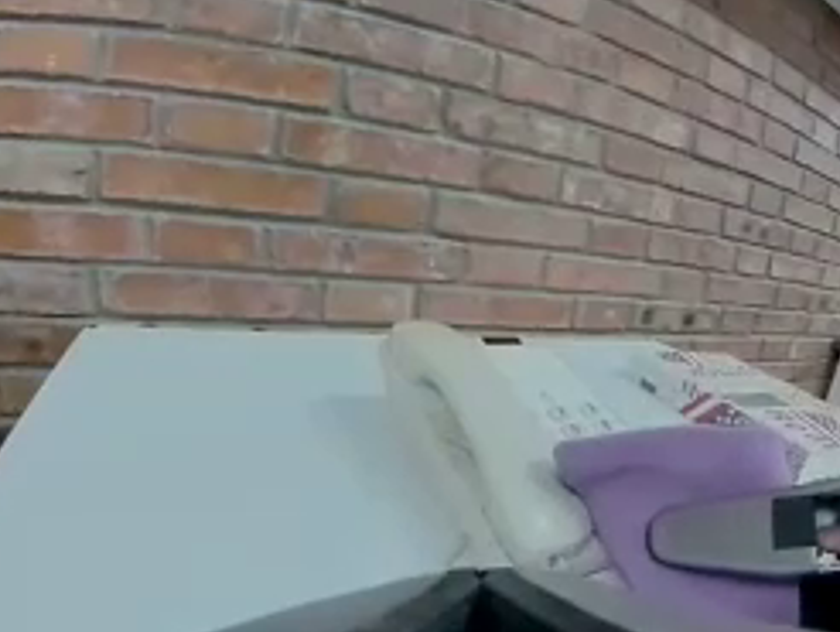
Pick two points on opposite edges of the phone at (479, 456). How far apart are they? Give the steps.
Real span ≈ 6.9 cm
Edge pixels: (434, 480), (540, 424)
Span in pixels = sqrt((540 - 434)^2 + (480 - 424)^2) = 120 px
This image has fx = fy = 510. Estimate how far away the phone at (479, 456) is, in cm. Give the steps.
Distance = focal length * real span / span in pixels = 510 * 6.9 / 120 = 29.3 cm
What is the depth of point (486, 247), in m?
0.66
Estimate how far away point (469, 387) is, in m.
0.31
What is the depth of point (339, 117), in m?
0.53
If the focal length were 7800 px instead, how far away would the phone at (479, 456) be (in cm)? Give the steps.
Distance = focal length * real span / span in pixels = 7800 * 6.9 / 120 = 448.5 cm
